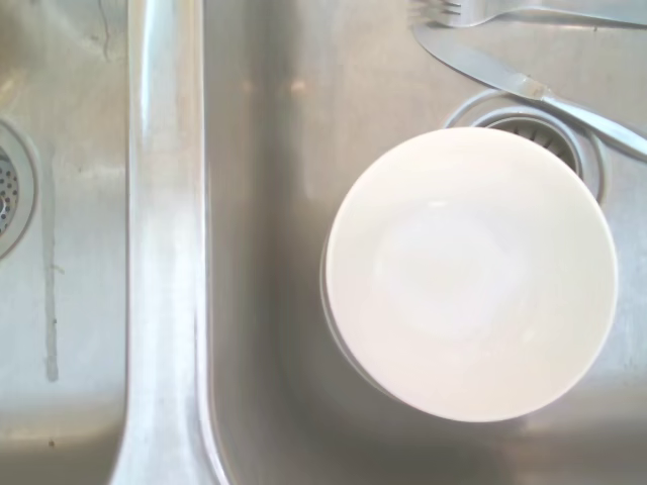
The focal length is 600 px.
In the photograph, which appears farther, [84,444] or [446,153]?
[84,444]

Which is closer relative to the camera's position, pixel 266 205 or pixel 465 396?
pixel 465 396

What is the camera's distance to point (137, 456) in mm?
218

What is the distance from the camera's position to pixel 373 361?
0.326 meters

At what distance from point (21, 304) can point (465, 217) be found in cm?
30.4

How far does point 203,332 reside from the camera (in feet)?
0.734

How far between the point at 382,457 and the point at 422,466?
27 millimetres

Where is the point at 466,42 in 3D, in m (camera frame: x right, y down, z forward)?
(0.096, -0.145, 0.434)

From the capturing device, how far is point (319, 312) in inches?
16.61

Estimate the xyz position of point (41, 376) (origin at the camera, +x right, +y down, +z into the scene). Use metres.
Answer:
(-0.198, 0.089, 0.417)

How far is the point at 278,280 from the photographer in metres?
0.422

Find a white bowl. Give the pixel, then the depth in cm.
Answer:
(470, 274), 34.9 cm

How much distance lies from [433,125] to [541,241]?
130 mm

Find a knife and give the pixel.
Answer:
(526, 85)

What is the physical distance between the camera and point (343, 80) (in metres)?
0.432

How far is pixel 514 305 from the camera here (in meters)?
0.345

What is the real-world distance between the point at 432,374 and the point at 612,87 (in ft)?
0.840

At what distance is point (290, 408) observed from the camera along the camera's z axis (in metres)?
0.398
